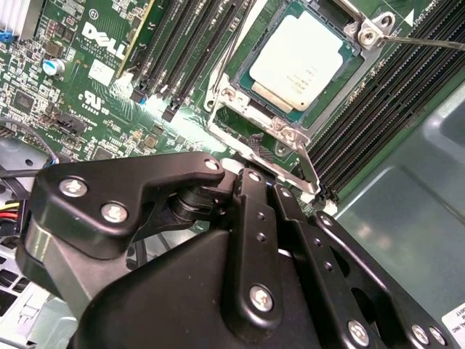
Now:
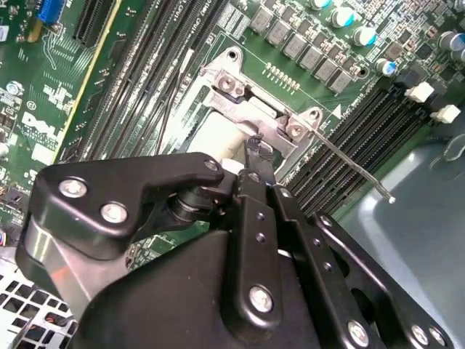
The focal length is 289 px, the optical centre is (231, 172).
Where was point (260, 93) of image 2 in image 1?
out of view
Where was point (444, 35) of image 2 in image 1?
out of view
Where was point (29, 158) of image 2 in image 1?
[85, 77]
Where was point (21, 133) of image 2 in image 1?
[80, 47]
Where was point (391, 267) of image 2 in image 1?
out of view
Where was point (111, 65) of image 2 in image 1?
out of view
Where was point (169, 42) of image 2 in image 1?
out of view
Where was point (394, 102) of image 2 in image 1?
out of view
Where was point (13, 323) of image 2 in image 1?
hidden
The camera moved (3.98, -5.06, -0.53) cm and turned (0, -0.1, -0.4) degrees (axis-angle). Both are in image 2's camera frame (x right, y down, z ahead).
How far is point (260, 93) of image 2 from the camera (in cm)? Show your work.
Match in image 1: out of view, so can't triangulate
Depth ~ 15.3 cm
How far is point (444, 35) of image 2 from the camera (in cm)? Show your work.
Match in image 1: out of view, so can't triangulate
Depth ~ 14.2 cm
